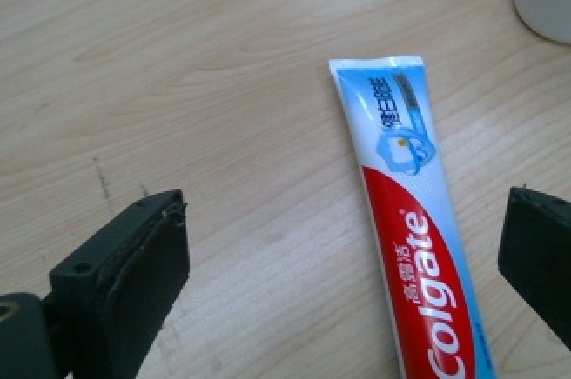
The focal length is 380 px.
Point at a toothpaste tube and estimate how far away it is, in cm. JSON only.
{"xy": [382, 89], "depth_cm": 21.6}
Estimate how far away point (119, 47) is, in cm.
25.9
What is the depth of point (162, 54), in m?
0.25
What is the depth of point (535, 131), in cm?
21.9
